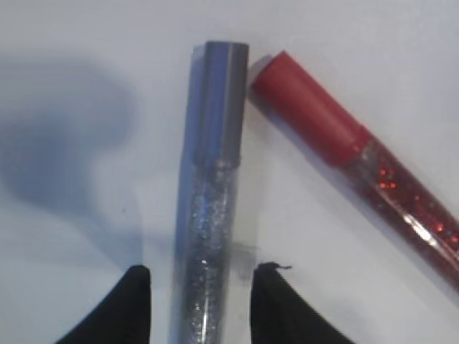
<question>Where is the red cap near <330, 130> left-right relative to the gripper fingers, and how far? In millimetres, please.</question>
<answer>right by 34</answer>
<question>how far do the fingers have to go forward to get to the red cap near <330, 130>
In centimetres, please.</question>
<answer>0.6</answer>
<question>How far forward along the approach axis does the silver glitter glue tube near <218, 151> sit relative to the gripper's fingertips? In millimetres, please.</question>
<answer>6</answer>
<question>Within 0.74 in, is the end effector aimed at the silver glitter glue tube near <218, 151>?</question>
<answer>no</answer>
